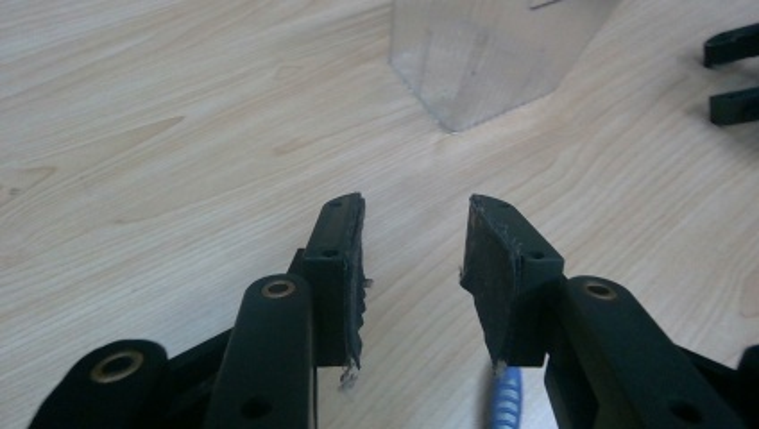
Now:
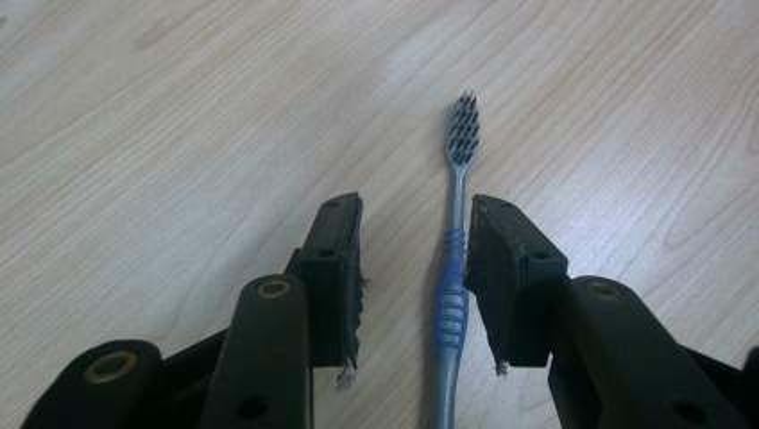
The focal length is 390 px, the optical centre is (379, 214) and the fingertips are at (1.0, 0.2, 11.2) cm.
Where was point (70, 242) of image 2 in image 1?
[185, 289]
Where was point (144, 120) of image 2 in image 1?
[268, 205]
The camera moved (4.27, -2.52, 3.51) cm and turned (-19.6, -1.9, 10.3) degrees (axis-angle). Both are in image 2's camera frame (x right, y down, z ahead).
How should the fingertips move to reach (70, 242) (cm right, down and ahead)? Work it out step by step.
Same point in image 1: (185, 289)
Lens distortion: small
With the camera's turn undone = (185, 289) rotated by (19.6, 1.9, -10.3) degrees = (209, 186)
Parallax in x = 209 - 70 = 139 px
Pixels from centre = 209 - 379 = -170 px
Depth = (focal length * move right - pixels from centre * move ahead) / parallax = (390 * 4.27 - (-170) * 3.51) / 139 = (1665.3 - (-596.7)) / 139 = 2262 / 139 = 16.3 cm
Right of the camera: about -13.1 cm
Down from the camera: about 1.2 cm
Offset = (right, down, depth) - fingertips = (-13.1, 1.2, 16.3) - (1.0, 0.2, 11.2) = (-14.1, 1.0, 5.1) cm
If I closed now, would that point be between the fingertips? no
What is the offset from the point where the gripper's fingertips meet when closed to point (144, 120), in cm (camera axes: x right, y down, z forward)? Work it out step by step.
Same point in image 1: (268, 205)
Lens distortion: small
With the camera's turn undone = (268, 205) rotated by (19.6, 1.9, -10.3) degrees = (263, 87)
Parallax in x = 263 - 144 = 119 px
Pixels from centre = 263 - 379 = -116 px
Depth = (focal length * move right - pixels from centre * move ahead) / parallax = (390 * 4.27 - (-116) * 3.51) / 119 = (1665.3 - (-407.16)) / 119 = 2072.46 / 119 = 17.4 cm
Right of the camera: about -10.6 cm
Down from the camera: about -4.3 cm
Offset = (right, down, depth) - fingertips = (-10.6, -4.3, 17.4) - (1.0, 0.2, 11.2) = (-11.6, -4.5, 6.2) cm
If I closed now, would that point be between the fingertips? no
